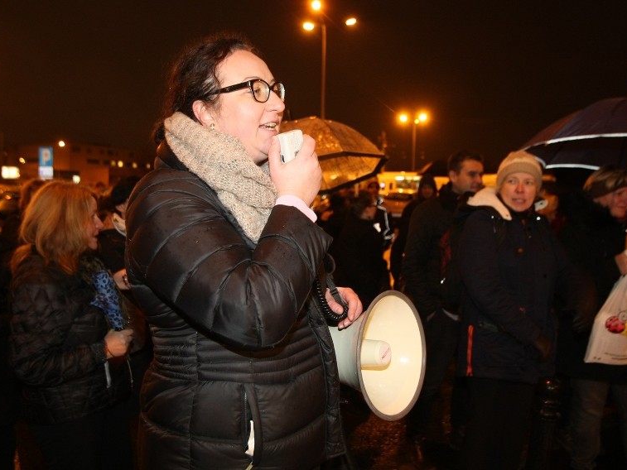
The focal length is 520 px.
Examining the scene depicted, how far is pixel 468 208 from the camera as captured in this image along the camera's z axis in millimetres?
3465

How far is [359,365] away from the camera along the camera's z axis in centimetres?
174

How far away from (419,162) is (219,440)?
70.1 metres

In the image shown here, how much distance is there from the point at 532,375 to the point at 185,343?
244 centimetres

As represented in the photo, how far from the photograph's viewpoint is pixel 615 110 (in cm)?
375

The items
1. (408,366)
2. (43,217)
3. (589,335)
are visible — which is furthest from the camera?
(589,335)

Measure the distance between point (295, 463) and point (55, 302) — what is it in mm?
1770

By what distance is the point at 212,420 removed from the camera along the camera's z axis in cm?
156

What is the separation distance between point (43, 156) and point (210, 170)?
35.2 m

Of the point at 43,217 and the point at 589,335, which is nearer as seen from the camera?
the point at 43,217

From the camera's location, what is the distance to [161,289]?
1.43 metres

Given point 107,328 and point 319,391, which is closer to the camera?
point 319,391

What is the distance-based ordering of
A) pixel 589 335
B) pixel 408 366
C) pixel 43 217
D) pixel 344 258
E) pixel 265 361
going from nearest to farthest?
pixel 265 361 → pixel 408 366 → pixel 43 217 → pixel 589 335 → pixel 344 258

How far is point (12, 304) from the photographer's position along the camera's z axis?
2.74 metres

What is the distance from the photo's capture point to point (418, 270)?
4.93 metres

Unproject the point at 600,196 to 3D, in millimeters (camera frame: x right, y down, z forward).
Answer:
(2184, -294, 3972)

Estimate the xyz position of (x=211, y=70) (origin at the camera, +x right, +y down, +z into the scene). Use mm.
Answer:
(-345, -558, 1773)

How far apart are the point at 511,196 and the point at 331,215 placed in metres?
4.88

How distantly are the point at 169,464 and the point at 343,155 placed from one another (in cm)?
400

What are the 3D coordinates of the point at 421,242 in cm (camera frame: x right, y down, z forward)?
(102, 7, 494)

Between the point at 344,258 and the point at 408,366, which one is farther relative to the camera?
the point at 344,258

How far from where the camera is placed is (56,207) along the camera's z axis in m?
3.01

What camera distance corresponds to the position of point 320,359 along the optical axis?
1.74 meters
